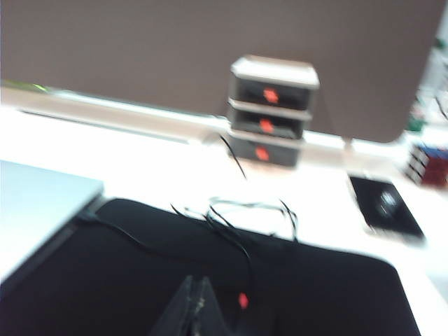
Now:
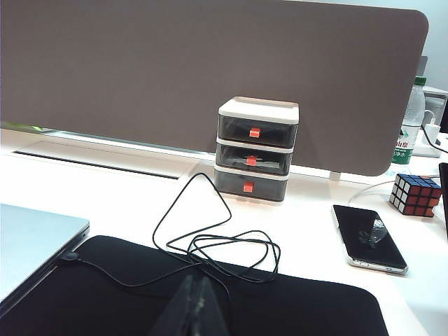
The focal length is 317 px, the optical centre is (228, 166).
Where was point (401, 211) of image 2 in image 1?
[416, 182]
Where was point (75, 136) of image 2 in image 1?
[81, 97]
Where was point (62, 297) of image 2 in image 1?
[85, 258]
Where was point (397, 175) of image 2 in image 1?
[415, 146]
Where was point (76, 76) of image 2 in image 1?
[83, 31]
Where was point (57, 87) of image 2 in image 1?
[62, 43]
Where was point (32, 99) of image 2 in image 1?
[37, 54]
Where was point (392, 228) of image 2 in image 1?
[408, 199]
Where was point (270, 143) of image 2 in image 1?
[289, 108]
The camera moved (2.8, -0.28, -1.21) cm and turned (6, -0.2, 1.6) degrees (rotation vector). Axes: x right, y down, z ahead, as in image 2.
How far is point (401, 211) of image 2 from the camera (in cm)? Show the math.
In image 1: (416, 182)
Lens distortion: small
Without the rotation = (416, 182) rotated by (-6, 0.2, -1.6) degrees = (420, 210)
Shift in x = 420 - 401 = 19 px
Pixels from centre = 420 - 228 = 192 px
Depth = (focal length × move right - pixels from centre × move ahead) / shift = (317 × 2.8 - 192 × (-1.21)) / 19 = (887.6 - (-232.32)) / 19 = 1119.92 / 19 = 58.9 cm
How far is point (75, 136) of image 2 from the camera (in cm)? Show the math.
In image 1: (81, 97)
Lens distortion: small
Without the rotation = (81, 97) rotated by (-6, 0.2, -1.6) degrees = (83, 135)
Shift in x = 83 - 75 = 8 px, too small to triangulate
Depth ≈ 83.5 cm
